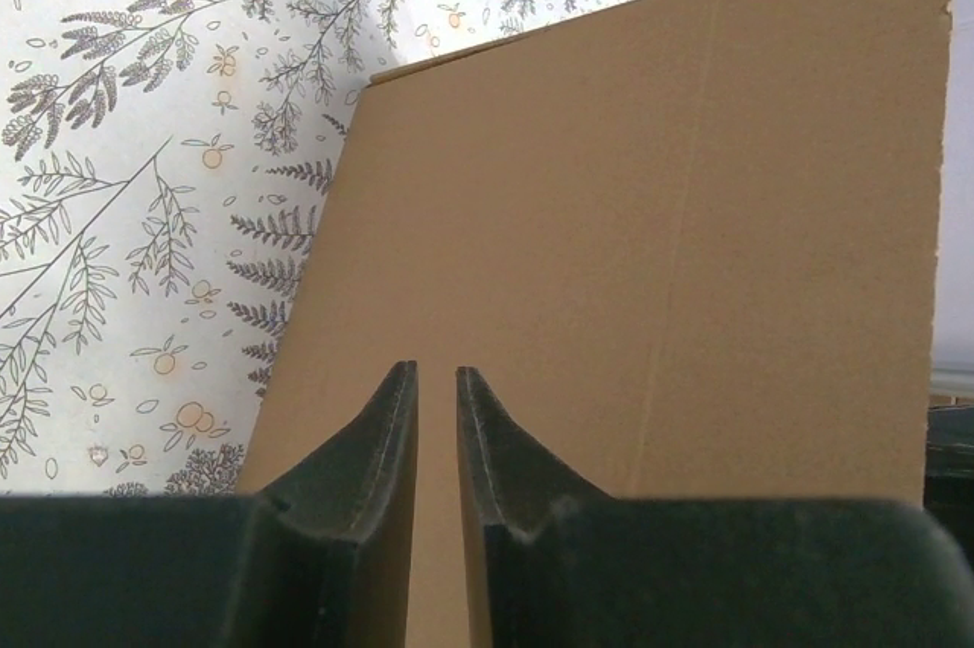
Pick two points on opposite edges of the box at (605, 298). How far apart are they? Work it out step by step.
True size ≈ 25.5 cm
Opposite edges: (261, 408), (937, 194)
Size in the image = √((937 - 261)² + (408 - 194)²) = 709 px
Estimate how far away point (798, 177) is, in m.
0.18
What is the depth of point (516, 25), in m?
0.42
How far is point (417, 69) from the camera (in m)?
0.31
